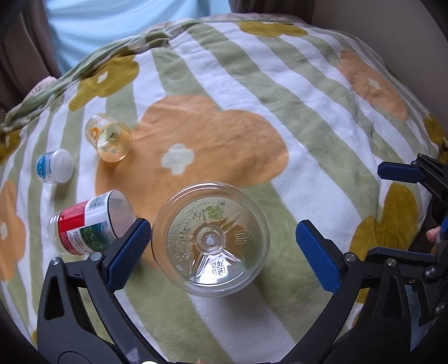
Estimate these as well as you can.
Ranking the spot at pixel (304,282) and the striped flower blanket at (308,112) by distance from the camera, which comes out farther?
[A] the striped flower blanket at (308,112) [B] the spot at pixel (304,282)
[A] the striped flower blanket at (308,112)
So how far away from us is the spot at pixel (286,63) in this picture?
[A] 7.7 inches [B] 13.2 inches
[B] 13.2 inches
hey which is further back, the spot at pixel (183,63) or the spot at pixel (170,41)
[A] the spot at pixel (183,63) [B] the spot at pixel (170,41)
[B] the spot at pixel (170,41)
